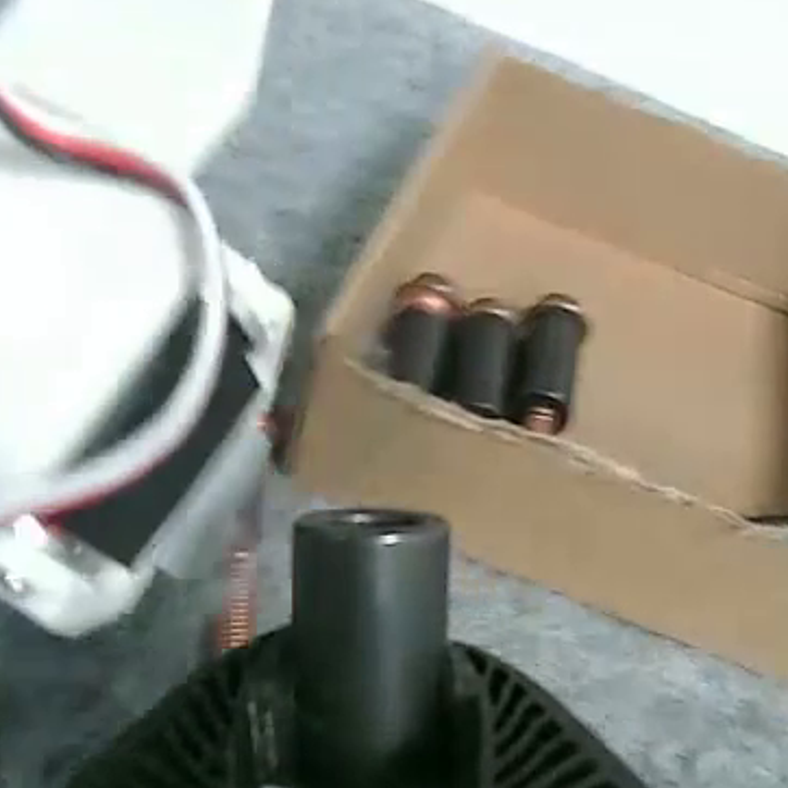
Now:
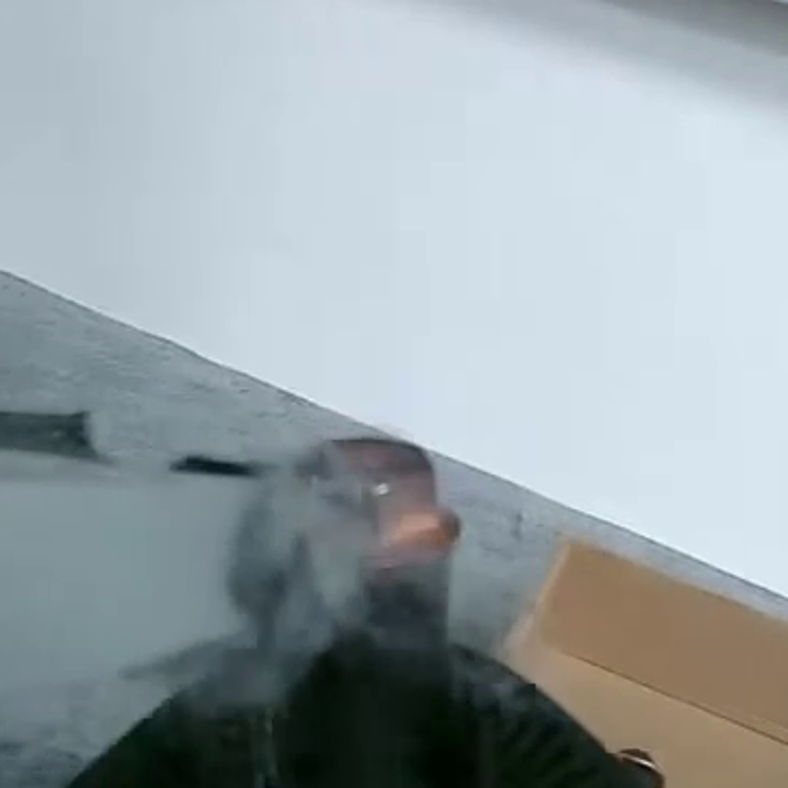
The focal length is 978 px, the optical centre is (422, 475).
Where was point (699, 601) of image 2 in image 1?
[642, 130]
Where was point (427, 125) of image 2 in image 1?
out of view
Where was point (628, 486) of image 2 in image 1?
[571, 4]
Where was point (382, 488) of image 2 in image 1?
moved
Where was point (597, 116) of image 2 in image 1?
out of view
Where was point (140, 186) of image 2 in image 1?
out of view
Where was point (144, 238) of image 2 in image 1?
out of view
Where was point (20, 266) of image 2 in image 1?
out of view
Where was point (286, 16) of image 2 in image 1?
out of view
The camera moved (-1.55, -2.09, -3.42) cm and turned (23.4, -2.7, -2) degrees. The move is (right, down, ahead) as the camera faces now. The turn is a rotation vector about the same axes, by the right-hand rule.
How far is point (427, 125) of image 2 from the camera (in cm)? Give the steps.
Match in image 1: out of view, so can't triangulate
Estimated depth ≈ 46.0 cm
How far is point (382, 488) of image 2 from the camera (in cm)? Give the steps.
Match in image 1: it moved, so can't triangulate
Estimated depth ≈ 9.8 cm
